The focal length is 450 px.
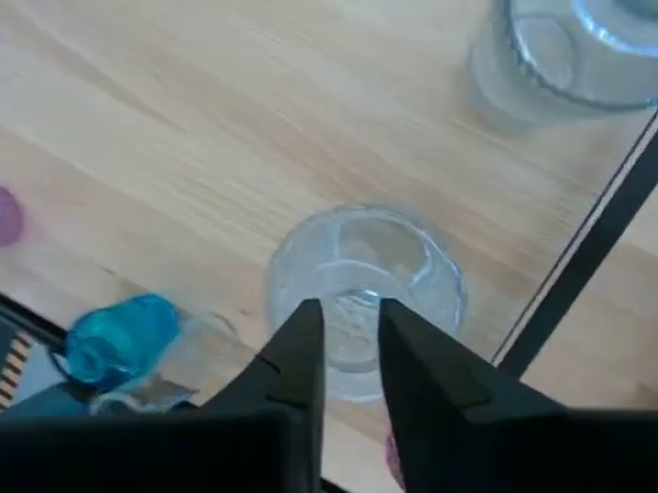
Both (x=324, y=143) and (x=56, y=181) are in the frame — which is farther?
(x=56, y=181)

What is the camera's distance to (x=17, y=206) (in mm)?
449

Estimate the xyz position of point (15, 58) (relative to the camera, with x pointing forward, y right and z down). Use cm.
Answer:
(25.1, -18.3, -11.0)

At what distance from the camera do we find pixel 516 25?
0.19 m

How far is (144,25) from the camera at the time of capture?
23.1 cm

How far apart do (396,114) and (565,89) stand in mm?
73

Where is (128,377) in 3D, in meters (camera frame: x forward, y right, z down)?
(0.358, -0.164, 0.107)

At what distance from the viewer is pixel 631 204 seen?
17.4 centimetres

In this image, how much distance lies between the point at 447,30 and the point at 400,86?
0.03 metres

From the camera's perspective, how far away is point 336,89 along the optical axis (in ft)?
0.72

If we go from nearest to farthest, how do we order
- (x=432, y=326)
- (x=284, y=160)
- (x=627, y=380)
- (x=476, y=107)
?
1. (x=432, y=326)
2. (x=476, y=107)
3. (x=284, y=160)
4. (x=627, y=380)

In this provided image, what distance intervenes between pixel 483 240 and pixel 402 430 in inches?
5.95

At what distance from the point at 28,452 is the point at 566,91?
0.716 ft

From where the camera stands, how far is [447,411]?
67 millimetres

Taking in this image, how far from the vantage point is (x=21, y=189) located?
0.45 m

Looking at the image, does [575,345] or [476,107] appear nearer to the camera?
[476,107]

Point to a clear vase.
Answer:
(366, 280)

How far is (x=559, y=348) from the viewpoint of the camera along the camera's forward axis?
36.8 centimetres
